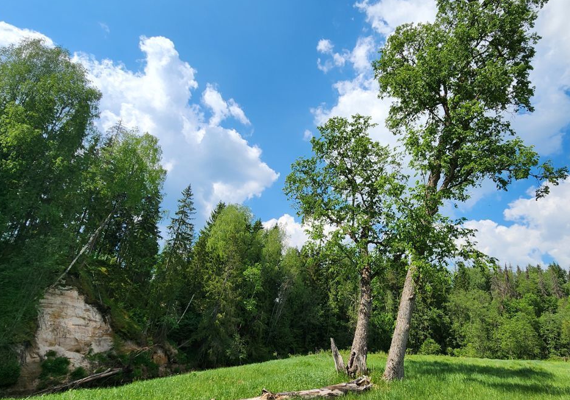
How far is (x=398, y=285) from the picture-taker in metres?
18.8

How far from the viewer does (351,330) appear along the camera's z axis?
58232 millimetres

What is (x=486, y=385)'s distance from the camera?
10670 millimetres

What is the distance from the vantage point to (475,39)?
12825mm

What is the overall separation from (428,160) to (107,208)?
39.7 m

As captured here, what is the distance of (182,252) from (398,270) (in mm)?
38509

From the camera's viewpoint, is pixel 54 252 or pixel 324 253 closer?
pixel 324 253

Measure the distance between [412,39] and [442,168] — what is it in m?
6.85

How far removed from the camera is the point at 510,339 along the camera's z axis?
6428cm

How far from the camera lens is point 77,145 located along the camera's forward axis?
110 ft

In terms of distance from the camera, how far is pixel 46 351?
29.0 metres

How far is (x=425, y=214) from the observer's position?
1134cm

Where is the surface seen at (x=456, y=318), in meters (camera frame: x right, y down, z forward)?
(44.05, 30.30, 73.22)

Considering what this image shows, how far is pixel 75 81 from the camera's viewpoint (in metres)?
34.6

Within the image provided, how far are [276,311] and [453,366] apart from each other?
41.2m

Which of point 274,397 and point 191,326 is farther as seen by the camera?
point 191,326

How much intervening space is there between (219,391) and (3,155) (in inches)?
1194

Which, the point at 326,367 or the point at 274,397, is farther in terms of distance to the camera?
the point at 326,367

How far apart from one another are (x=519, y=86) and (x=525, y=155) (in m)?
4.35

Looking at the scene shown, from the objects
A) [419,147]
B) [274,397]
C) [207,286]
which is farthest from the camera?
[207,286]

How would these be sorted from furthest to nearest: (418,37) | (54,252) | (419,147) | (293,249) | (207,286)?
(293,249), (207,286), (54,252), (418,37), (419,147)

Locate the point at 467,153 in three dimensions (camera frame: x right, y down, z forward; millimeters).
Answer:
(7614, -1929, 11694)

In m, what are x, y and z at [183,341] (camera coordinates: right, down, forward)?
(-13.69, 19.98, 46.29)
